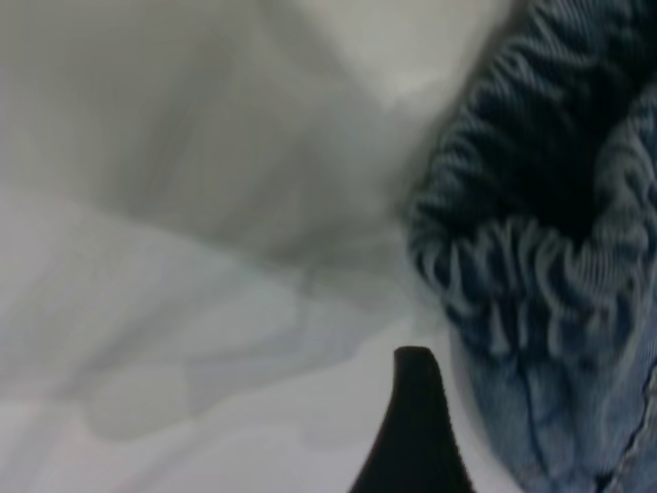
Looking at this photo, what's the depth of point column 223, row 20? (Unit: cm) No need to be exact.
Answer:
13
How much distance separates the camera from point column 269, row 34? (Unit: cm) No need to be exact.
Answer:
13
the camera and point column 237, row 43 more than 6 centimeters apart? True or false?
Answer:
True
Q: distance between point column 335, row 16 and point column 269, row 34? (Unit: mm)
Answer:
15
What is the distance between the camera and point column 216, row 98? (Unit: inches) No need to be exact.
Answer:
5
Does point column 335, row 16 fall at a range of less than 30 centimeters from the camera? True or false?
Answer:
True
